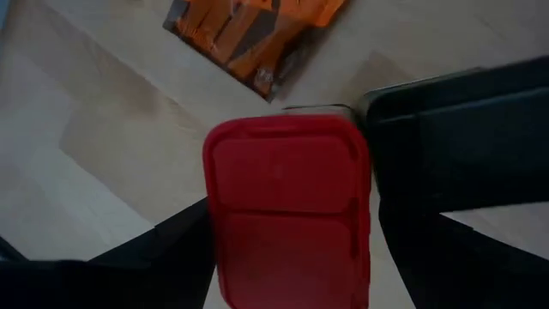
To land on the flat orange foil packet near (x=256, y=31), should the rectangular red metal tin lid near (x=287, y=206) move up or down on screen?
up

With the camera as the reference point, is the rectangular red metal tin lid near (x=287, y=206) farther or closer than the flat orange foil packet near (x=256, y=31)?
closer

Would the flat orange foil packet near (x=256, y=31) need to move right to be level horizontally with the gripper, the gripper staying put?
yes

